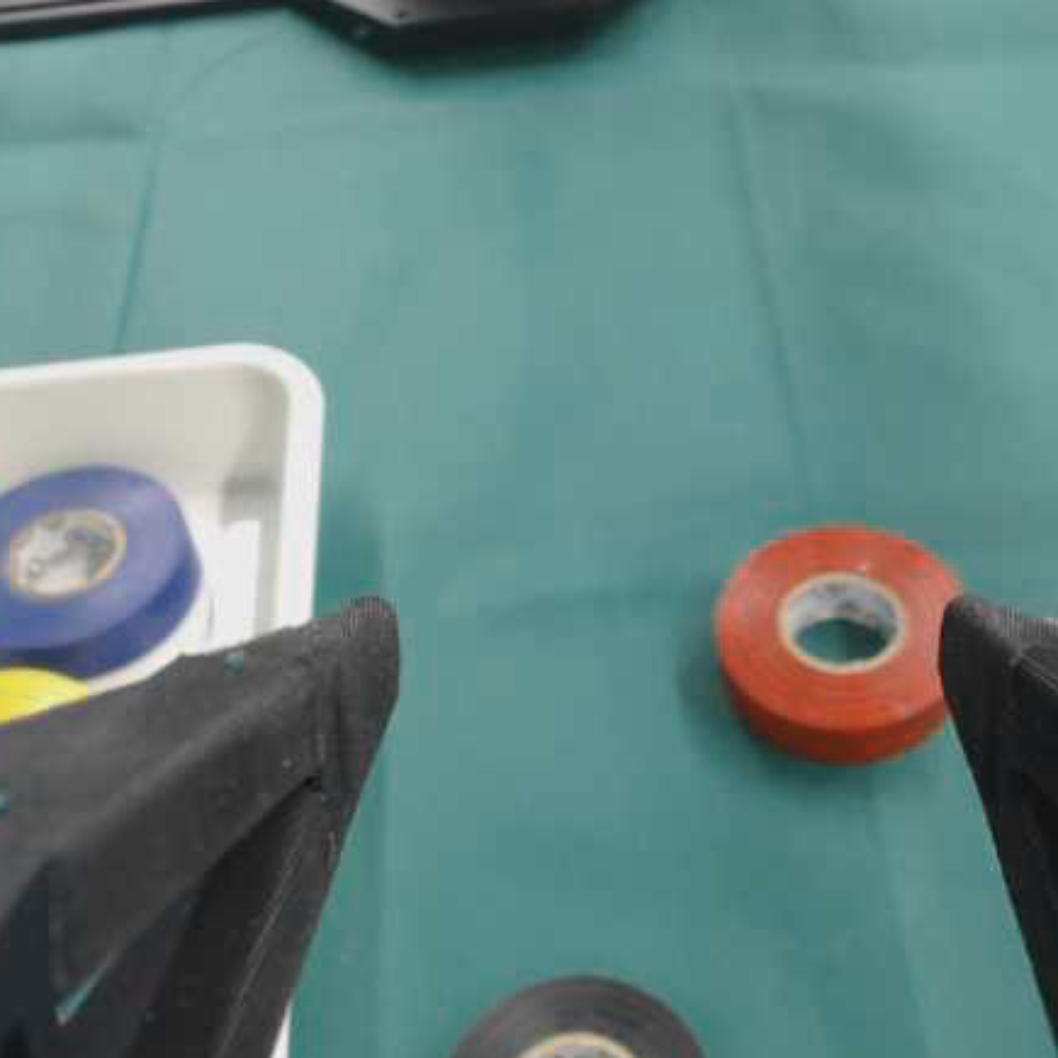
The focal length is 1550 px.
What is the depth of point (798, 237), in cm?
59.0
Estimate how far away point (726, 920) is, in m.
0.41
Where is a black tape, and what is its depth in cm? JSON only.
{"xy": [570, 1030], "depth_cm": 37.9}
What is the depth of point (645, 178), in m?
0.62
